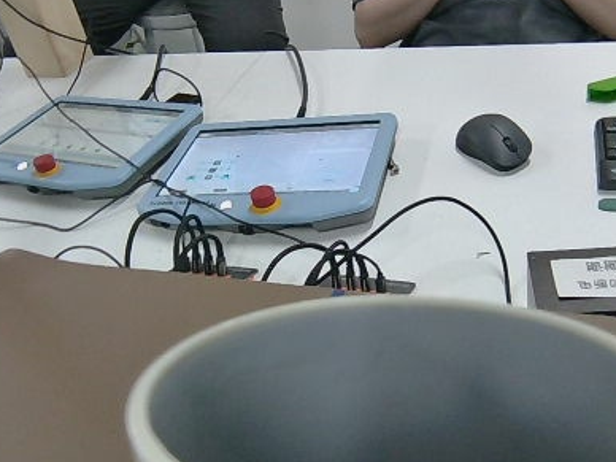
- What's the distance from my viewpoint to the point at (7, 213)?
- 1007 mm
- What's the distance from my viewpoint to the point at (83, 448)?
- 518 mm
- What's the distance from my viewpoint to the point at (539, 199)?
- 817 mm
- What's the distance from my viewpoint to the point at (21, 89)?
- 1360 mm
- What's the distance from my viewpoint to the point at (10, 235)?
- 960 mm
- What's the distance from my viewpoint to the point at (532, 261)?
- 638 mm
